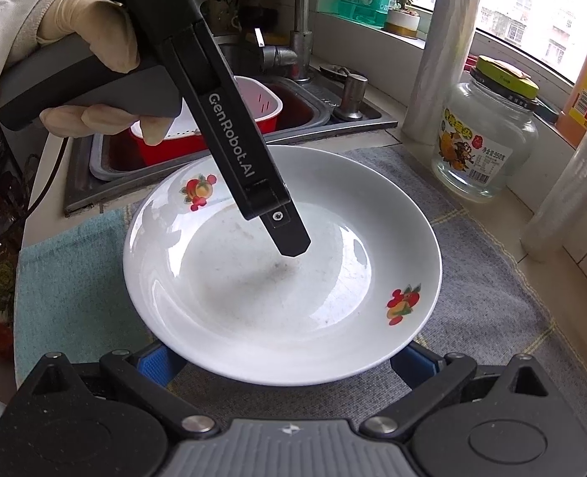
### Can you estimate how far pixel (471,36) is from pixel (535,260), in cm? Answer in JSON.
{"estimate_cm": 26.7}

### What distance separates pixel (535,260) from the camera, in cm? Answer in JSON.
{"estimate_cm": 26.2}

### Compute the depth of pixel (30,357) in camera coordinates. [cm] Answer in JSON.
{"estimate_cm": 15.6}

